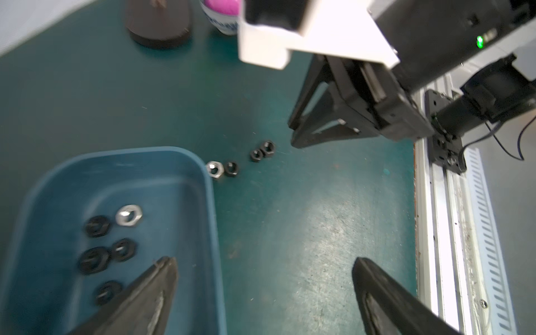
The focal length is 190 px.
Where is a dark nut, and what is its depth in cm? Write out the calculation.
Pixel: (97, 225)
Edge pixels: (96, 216), (99, 236)
Span in pixels = sqrt((99 - 96)^2 + (236 - 216)^2) = 20 px
Real span ≈ 2.3 cm
Depth = focal length * real span / span in pixels = 190 * 2.3 / 20 = 21.8 cm
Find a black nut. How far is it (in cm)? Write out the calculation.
Pixel: (93, 261)
Edge pixels: (90, 249), (97, 272)
Span in pixels = sqrt((97 - 90)^2 + (272 - 249)^2) = 24 px
Real span ≈ 2.4 cm
Depth = focal length * real span / span in pixels = 190 * 2.4 / 24 = 19.0 cm
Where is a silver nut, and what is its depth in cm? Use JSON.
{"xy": [129, 214], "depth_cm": 22.8}
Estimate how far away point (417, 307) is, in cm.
6.3
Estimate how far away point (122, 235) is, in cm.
22.2
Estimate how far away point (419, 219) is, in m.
0.307
